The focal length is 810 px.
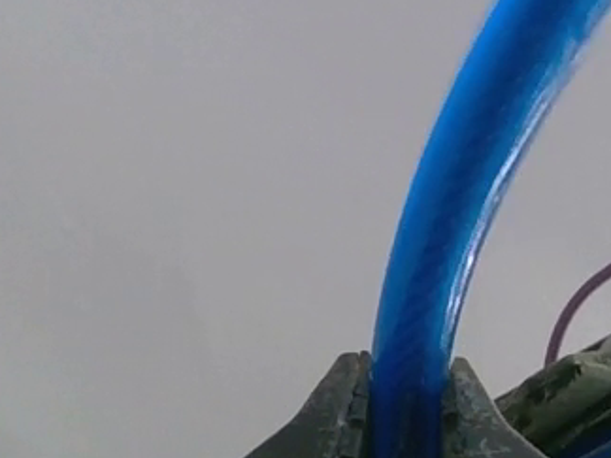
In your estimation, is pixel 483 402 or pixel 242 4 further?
pixel 242 4

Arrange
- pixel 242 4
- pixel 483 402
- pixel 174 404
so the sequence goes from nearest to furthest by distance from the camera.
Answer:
pixel 483 402 → pixel 242 4 → pixel 174 404

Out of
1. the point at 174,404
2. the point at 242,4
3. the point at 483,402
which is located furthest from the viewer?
the point at 174,404

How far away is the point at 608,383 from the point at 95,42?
629 millimetres

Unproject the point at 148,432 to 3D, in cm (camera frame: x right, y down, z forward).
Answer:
(-14.3, 19.0, 77.1)

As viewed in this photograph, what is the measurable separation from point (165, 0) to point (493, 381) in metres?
0.46

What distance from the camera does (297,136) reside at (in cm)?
73.5

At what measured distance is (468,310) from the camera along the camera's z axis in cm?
76.0

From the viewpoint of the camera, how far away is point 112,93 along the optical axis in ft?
2.38

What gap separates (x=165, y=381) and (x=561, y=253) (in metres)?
0.39

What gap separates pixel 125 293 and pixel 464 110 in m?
0.68

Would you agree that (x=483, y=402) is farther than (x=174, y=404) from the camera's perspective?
No

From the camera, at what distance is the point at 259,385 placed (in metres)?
0.77

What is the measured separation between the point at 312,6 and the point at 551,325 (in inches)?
14.58

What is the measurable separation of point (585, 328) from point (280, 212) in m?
0.32

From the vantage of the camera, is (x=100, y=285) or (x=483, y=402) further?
(x=100, y=285)

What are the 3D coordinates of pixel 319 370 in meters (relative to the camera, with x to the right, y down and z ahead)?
(0.016, 0.134, 0.766)

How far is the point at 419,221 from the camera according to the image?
0.349ft

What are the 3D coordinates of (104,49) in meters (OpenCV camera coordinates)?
(-0.167, -0.151, 0.722)

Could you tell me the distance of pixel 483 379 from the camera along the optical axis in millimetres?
770

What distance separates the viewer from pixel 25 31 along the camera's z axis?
2.355 feet

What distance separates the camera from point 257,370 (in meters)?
0.77

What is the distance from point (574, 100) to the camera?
0.73m
